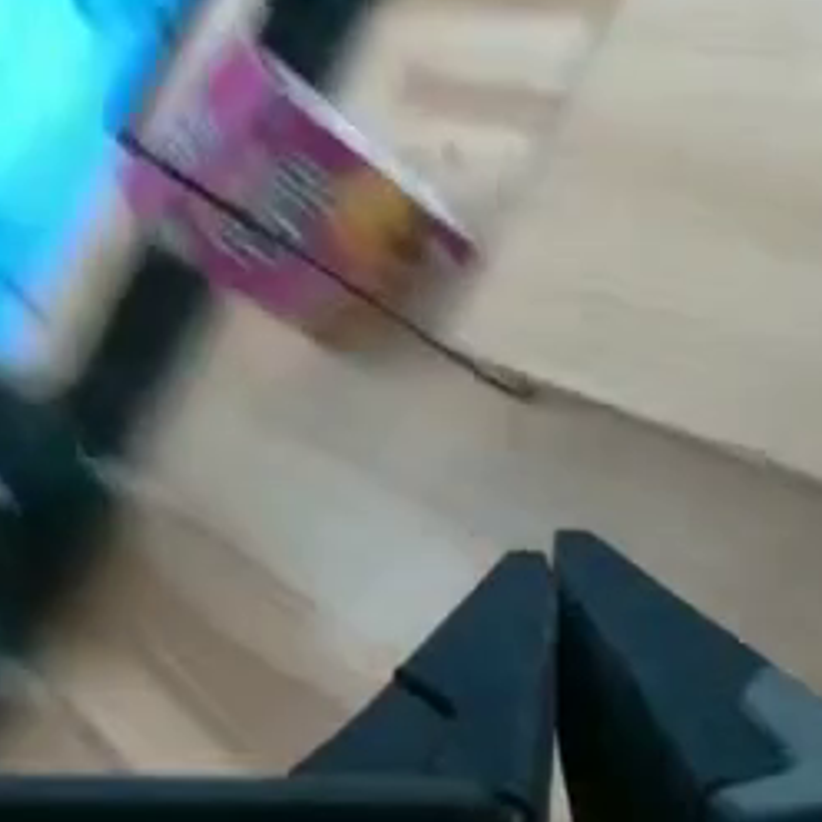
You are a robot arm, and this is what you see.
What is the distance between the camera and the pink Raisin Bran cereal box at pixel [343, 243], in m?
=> approximately 0.407 metres
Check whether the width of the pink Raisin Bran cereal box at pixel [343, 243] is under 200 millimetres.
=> yes
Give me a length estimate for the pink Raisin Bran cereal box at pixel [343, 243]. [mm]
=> approximately 114 millimetres
